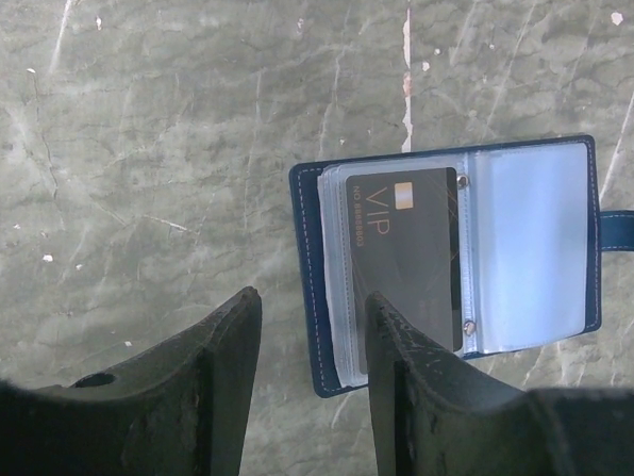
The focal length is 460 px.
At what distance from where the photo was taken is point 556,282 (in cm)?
22.0

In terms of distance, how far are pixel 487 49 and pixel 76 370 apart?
22.6 centimetres

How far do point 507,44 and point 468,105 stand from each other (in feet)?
0.12

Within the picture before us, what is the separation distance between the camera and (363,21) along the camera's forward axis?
197 millimetres

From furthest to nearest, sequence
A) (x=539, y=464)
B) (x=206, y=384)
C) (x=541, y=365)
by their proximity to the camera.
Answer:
(x=541, y=365)
(x=206, y=384)
(x=539, y=464)

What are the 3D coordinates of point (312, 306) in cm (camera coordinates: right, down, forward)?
(-0.2, 2.9, 19.7)

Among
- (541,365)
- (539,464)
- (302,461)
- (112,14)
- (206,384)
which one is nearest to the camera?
(539,464)

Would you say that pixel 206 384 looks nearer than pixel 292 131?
Yes

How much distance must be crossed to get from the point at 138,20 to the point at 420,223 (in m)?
0.14

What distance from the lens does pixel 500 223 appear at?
0.691 ft

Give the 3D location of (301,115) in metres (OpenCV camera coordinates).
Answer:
(-0.006, -0.051, 0.194)

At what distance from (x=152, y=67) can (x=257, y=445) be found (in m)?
0.17

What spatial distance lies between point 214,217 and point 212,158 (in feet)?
0.08

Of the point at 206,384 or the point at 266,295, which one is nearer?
the point at 206,384

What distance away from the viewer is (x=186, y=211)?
187mm

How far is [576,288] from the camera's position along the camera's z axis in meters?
0.22

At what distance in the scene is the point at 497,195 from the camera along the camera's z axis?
209 millimetres

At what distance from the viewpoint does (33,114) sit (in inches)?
6.68

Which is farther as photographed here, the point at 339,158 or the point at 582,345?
the point at 582,345

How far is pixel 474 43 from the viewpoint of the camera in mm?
211

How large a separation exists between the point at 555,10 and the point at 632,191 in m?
0.10

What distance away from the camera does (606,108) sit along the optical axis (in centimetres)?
23.3

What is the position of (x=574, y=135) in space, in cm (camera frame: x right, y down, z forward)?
(13.2, -5.2, 23.0)
